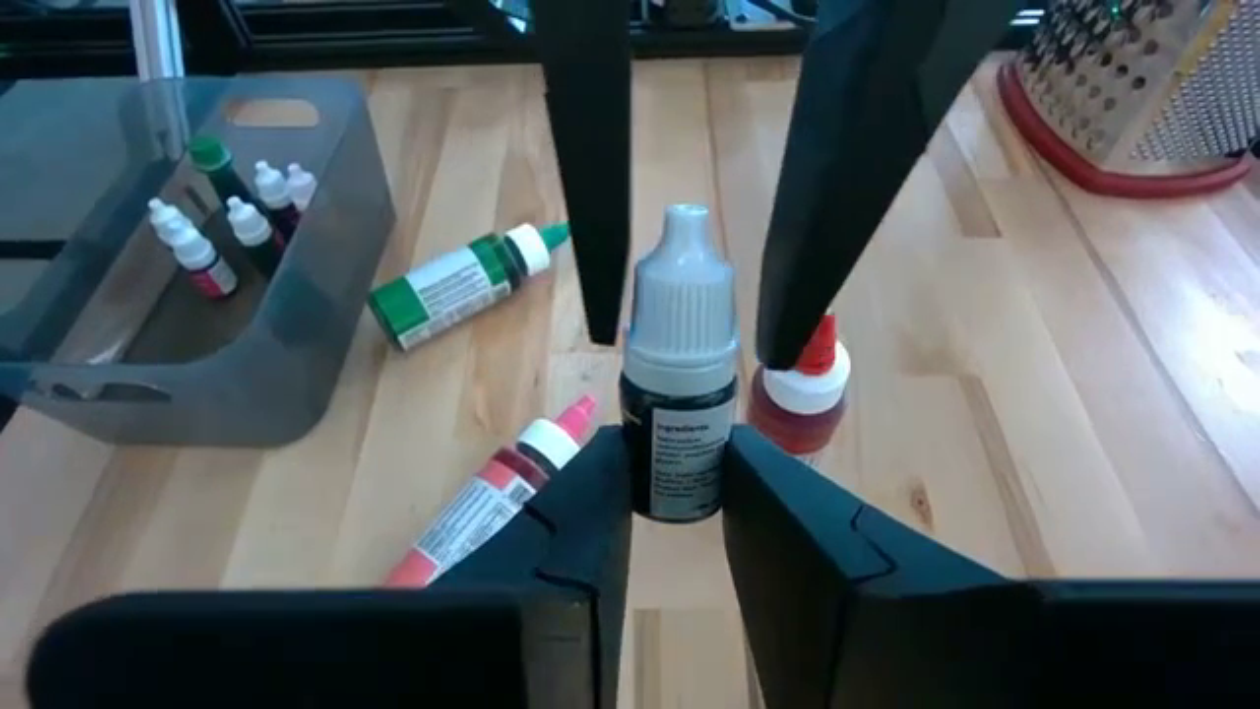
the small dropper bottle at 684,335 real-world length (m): 0.048
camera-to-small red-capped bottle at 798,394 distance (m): 0.213
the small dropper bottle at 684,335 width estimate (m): 0.016
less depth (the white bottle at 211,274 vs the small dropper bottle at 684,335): small dropper bottle
